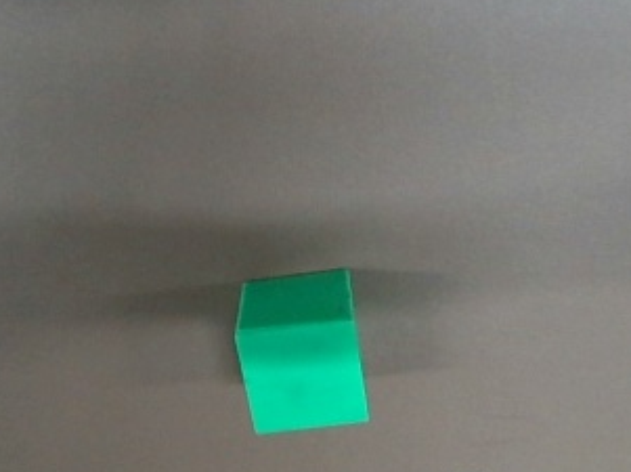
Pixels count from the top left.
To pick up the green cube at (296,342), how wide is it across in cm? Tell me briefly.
Something like 3 cm.
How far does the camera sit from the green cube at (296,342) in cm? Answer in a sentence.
The green cube at (296,342) sits about 24 cm away.
